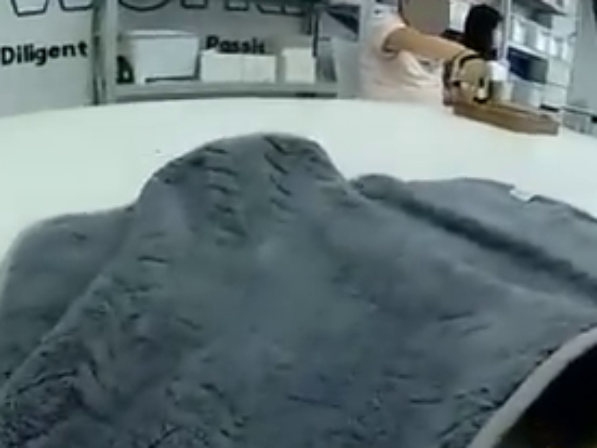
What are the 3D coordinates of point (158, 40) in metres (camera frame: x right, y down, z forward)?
(-0.735, -1.009, 2.251)

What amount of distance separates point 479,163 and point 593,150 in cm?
83.6

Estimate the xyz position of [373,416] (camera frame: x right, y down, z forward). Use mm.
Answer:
(31, 77, 171)

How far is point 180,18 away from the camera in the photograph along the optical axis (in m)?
2.63

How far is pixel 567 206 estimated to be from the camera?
19.32 inches

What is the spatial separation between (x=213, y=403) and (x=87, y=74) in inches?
108.11

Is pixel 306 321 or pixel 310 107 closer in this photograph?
pixel 306 321

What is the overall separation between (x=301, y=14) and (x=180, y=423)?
131.91 inches

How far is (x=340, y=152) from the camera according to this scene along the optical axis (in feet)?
2.12

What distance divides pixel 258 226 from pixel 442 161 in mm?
423

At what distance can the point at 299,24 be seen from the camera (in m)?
3.11

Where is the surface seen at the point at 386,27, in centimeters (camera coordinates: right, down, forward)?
(34.2, -75.9, 162.1)

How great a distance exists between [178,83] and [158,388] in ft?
7.74

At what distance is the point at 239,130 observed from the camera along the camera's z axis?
2.475ft

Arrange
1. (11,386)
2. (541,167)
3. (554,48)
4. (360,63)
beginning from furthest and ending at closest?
(554,48) → (360,63) → (541,167) → (11,386)

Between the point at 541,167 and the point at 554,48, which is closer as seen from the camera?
the point at 541,167

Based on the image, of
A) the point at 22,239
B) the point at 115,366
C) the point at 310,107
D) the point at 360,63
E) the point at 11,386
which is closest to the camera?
the point at 11,386

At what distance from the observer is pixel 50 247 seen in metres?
0.28

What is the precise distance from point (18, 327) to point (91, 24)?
2708 millimetres

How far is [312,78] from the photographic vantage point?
2.89 metres

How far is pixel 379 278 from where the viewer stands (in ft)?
0.93

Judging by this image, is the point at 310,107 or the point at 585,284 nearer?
the point at 585,284

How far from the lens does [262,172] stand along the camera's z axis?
0.37m
